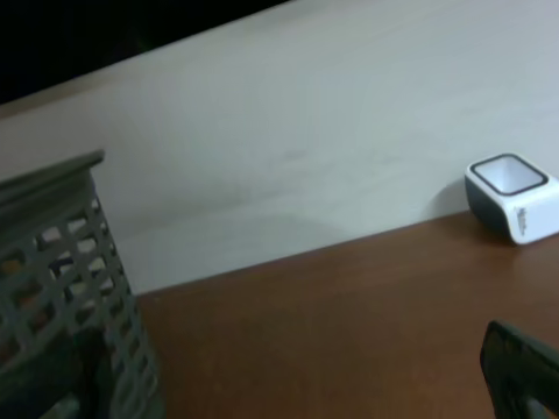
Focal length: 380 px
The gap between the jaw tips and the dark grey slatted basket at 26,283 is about twenty-five centimetres.
